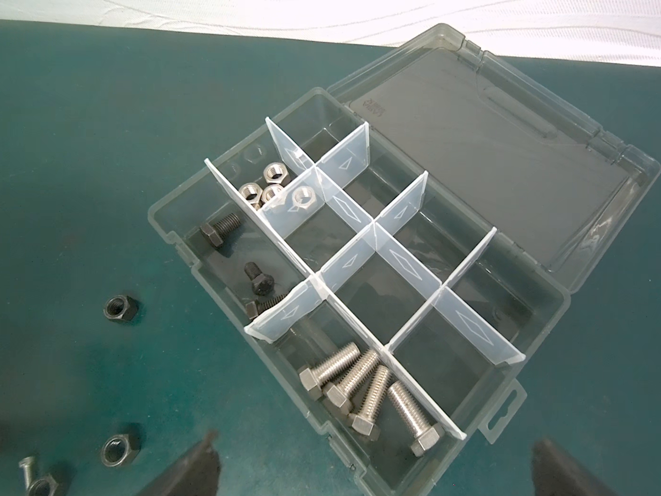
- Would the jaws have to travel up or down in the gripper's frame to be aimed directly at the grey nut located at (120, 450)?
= down
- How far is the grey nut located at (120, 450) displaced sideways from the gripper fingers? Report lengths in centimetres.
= 19.5 to the left
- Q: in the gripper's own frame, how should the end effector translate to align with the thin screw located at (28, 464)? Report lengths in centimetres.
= 26.4 to the left, 14.6 down
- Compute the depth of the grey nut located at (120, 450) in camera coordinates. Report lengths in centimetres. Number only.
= 25.1
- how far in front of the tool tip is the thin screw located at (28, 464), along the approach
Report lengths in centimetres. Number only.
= 10.1
